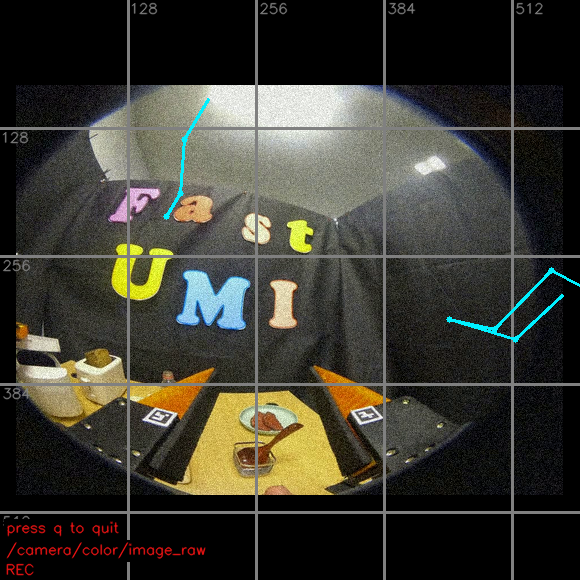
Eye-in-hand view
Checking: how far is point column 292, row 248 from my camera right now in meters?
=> 1.135
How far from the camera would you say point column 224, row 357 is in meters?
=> 0.777
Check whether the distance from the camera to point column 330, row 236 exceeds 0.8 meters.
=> yes
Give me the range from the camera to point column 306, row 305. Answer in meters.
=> 1.038
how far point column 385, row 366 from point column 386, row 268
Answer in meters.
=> 0.576
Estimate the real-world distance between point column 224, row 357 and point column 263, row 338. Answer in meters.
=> 0.220
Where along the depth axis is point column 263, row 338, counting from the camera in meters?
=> 0.886
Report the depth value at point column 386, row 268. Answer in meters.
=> 0.918
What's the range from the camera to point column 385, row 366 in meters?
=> 0.723
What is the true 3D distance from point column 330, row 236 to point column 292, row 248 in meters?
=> 0.375
